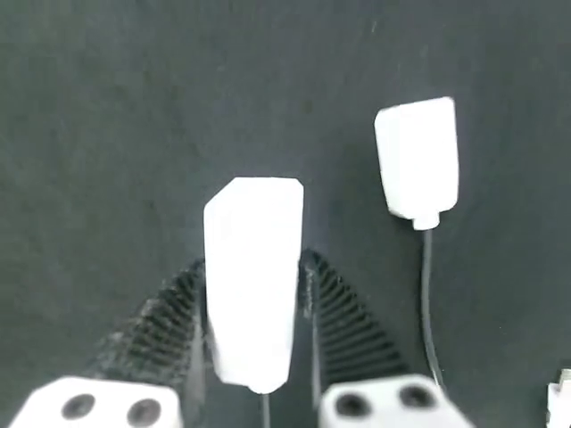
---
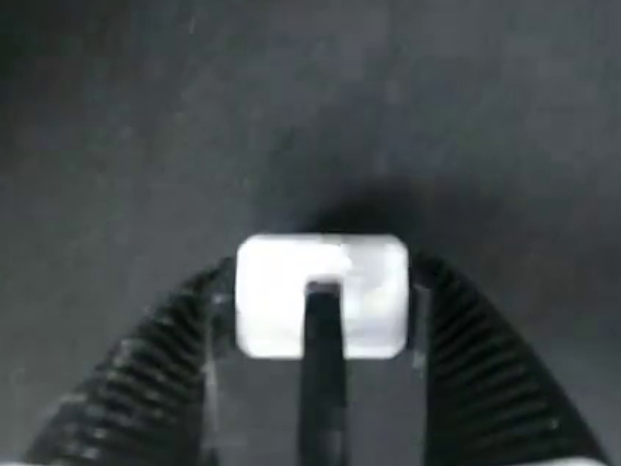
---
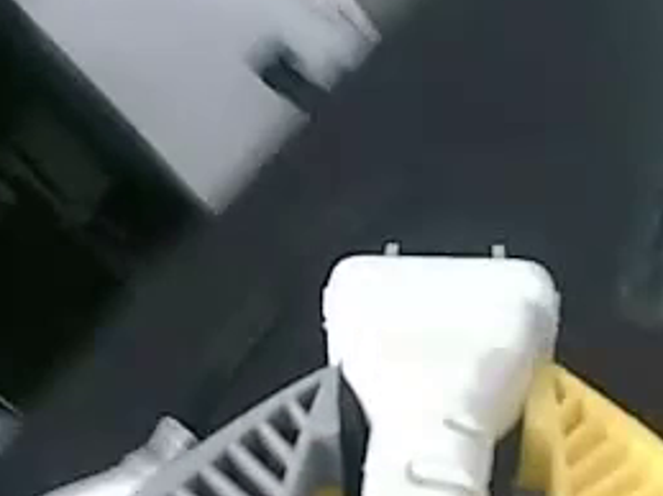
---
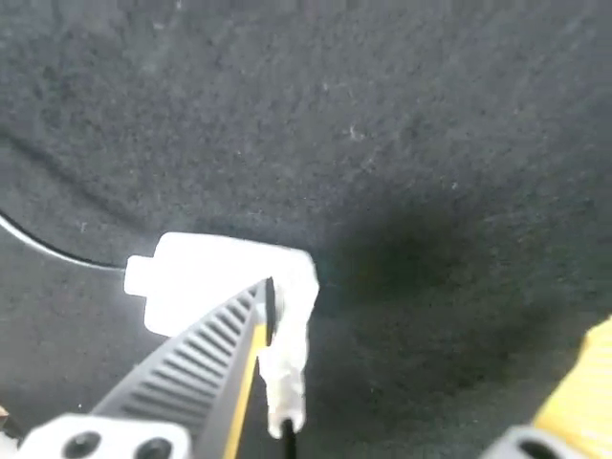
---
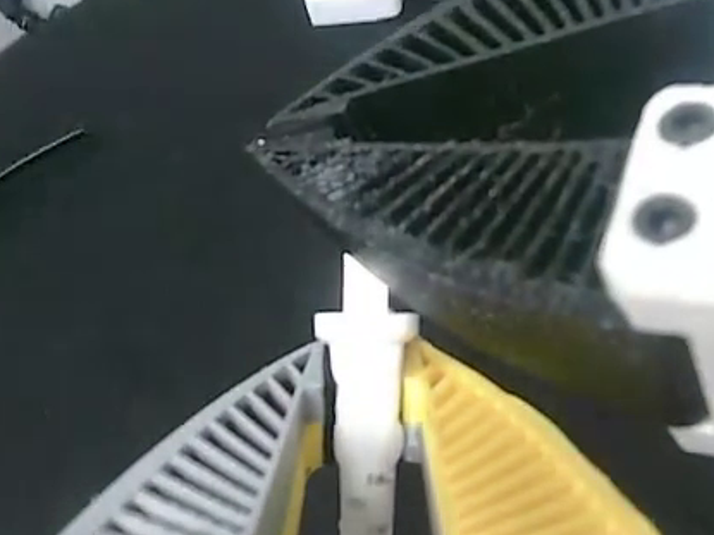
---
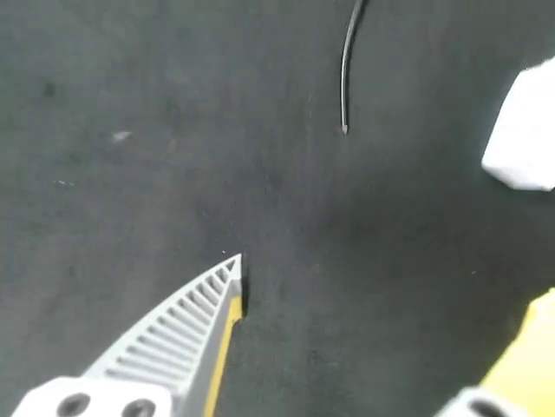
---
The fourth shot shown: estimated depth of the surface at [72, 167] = 13.6 centimetres
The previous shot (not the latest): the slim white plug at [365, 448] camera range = 12.1 centimetres
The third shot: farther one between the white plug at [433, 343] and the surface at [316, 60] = The surface at [316, 60]
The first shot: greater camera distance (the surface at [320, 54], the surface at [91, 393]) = The surface at [320, 54]
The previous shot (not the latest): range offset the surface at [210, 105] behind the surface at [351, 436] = 30.2 centimetres
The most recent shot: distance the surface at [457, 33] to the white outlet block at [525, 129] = 5.9 centimetres
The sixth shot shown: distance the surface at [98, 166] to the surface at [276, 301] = 10.8 centimetres
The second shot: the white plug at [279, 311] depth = 11.6 centimetres
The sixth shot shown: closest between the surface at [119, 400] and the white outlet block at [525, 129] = The surface at [119, 400]
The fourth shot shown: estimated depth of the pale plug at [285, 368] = 11.4 centimetres
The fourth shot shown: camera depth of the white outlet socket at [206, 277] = 13.1 centimetres
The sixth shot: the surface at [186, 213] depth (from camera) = 19.1 centimetres
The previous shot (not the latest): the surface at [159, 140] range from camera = 41.4 centimetres
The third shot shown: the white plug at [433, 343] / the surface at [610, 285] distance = 23.7 centimetres
